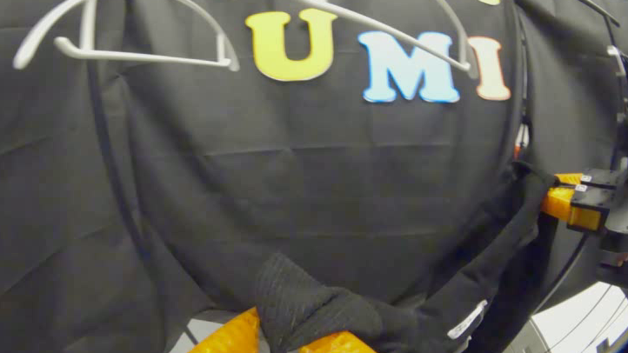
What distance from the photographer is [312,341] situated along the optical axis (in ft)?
0.31

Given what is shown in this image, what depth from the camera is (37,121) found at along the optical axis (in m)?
0.42

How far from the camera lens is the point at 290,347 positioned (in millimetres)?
87

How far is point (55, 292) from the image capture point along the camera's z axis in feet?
1.46

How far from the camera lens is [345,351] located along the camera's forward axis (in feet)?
0.28

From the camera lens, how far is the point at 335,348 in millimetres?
89
